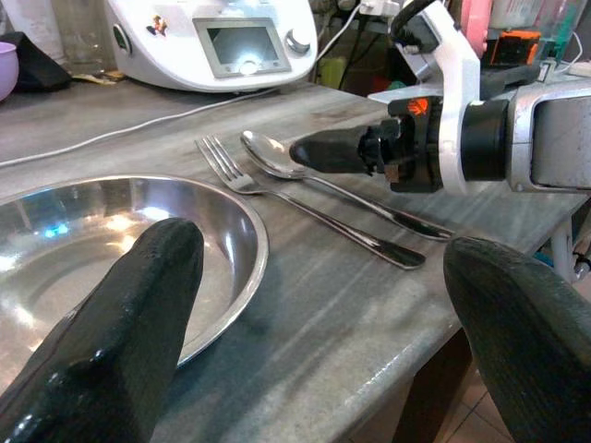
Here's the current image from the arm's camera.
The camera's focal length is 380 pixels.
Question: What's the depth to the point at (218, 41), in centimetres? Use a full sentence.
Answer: The camera sees the point at (218, 41) at a depth of 48.6 cm.

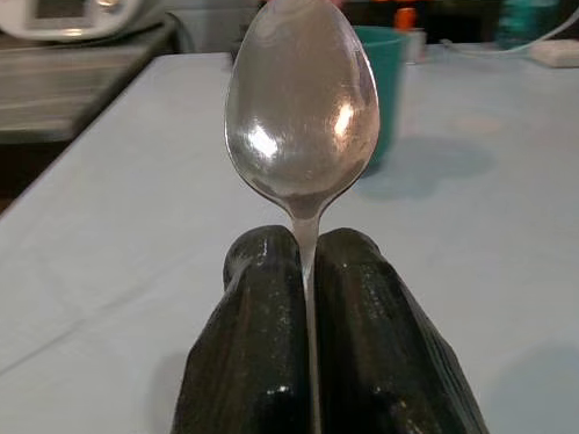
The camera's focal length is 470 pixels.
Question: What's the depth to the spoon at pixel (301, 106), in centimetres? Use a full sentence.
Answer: The camera sees the spoon at pixel (301, 106) at a depth of 11.7 cm.

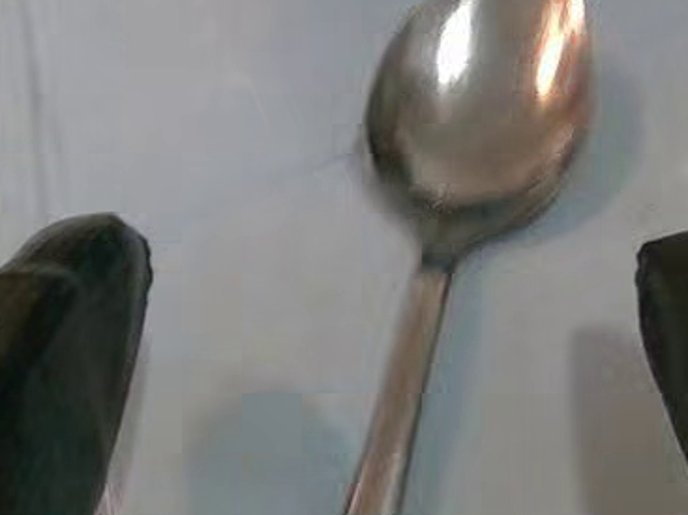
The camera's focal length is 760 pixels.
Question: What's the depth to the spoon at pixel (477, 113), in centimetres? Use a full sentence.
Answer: The camera sees the spoon at pixel (477, 113) at a depth of 13.2 cm.

